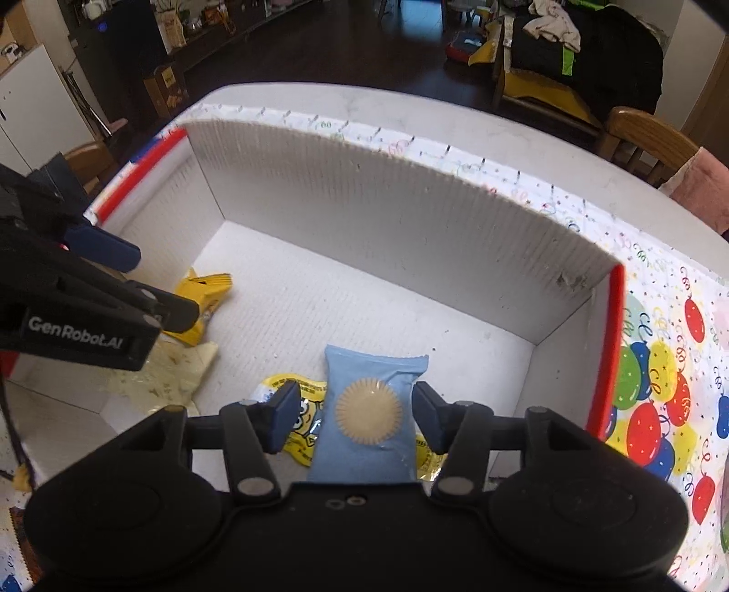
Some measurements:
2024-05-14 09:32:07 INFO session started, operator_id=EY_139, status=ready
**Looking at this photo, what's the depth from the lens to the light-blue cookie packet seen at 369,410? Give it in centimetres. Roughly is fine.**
18 cm

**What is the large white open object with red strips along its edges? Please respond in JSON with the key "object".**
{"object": "box"}

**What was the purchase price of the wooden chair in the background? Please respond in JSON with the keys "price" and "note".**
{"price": null, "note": "The price of the chair cannot be determined from the photo."}

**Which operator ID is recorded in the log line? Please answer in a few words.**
Operator ID EY_139

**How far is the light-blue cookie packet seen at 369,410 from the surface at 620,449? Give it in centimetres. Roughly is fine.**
20 cm

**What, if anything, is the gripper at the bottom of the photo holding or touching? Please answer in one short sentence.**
The gripper's open jaws are positioned on either side of a light-blue packet, but they do not appear to be gripping it.

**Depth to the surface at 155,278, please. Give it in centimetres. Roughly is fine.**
23 cm

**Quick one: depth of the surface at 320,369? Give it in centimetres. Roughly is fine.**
22 cm

